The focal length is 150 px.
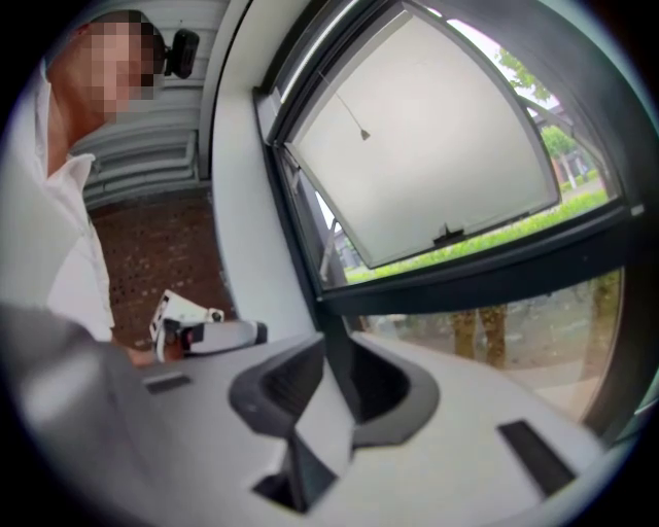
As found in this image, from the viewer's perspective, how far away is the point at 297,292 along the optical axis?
0.606 metres

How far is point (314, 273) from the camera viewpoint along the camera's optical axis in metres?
0.584

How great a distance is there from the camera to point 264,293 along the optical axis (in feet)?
1.718

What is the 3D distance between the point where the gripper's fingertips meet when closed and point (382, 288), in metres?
0.284

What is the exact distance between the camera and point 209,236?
55.82 inches

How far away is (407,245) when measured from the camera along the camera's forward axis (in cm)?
62.4

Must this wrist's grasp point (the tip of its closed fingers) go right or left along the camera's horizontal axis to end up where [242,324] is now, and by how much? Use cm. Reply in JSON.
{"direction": "left", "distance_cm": 7.2}

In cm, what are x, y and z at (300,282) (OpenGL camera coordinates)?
(-12.9, -9.5, -61.2)

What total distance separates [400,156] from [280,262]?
0.598 m

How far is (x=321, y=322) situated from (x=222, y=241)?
480 mm

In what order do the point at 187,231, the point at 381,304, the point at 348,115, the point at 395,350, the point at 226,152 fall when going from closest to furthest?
the point at 395,350, the point at 381,304, the point at 348,115, the point at 226,152, the point at 187,231

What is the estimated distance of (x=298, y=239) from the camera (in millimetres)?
610

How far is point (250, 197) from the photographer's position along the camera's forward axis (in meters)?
0.587

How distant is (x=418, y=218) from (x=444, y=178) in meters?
0.173

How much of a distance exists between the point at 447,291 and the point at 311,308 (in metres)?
0.474

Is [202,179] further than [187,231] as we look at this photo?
Yes

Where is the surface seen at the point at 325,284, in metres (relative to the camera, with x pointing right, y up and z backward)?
(-0.026, -0.106, -0.634)

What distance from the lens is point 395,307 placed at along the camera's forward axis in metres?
0.350

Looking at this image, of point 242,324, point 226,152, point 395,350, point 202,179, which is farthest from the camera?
point 202,179

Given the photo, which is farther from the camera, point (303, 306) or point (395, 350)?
point (303, 306)

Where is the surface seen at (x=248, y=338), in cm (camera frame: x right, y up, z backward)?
(-7.1, -6.8, -11.5)

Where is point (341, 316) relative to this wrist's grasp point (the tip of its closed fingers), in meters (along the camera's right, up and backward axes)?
(0.046, -0.196, -0.539)

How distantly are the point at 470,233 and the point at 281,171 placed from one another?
30.59 inches

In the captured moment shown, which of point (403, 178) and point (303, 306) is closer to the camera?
point (403, 178)

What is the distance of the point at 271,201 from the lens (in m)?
0.644

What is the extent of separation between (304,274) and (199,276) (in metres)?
1.398

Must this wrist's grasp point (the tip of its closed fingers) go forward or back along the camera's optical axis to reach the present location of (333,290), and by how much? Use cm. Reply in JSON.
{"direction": "forward", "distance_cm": 42.0}
